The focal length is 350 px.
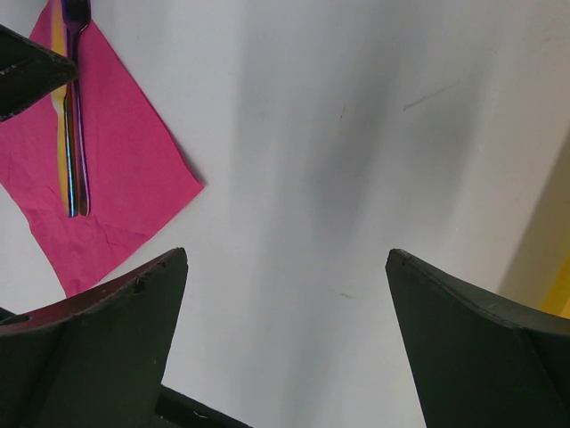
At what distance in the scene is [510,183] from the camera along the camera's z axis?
196 millimetres

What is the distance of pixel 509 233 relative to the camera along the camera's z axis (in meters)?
0.20

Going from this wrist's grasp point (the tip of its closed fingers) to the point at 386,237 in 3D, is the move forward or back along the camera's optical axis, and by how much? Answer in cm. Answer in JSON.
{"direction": "forward", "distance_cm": 8.0}

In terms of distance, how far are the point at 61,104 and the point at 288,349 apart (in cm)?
28.1

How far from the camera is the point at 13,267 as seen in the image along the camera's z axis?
389 mm

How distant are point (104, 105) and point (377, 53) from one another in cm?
21.7

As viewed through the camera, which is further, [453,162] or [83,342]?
[453,162]

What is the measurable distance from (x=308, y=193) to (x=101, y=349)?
6.87 inches

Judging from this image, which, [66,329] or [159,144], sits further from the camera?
[159,144]

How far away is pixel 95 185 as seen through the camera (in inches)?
12.08

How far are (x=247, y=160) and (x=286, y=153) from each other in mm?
31

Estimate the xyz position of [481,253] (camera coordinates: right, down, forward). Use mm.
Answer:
(117, 23, 211)

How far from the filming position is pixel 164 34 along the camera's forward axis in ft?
0.82

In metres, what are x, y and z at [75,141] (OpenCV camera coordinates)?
(-0.187, -0.066, 0.302)

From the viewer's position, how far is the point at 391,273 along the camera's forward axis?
0.15 meters

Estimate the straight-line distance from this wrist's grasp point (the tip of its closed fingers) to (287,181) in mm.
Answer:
103

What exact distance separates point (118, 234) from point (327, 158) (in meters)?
0.20

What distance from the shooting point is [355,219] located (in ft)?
0.77

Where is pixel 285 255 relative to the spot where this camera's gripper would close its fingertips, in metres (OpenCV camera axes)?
(-0.001, 0.012, 0.110)

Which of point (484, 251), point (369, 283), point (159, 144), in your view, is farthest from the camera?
point (159, 144)

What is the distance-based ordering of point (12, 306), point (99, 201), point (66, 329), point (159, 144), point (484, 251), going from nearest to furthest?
1. point (66, 329)
2. point (484, 251)
3. point (159, 144)
4. point (99, 201)
5. point (12, 306)

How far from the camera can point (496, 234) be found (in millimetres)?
205

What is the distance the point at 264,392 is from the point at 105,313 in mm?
253

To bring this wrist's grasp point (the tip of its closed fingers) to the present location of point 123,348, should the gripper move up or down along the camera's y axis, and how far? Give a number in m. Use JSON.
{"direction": "down", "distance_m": 0.019}

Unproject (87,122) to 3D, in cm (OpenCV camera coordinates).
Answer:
(-17.1, -8.0, 29.3)

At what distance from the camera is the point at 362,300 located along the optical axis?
0.809 feet
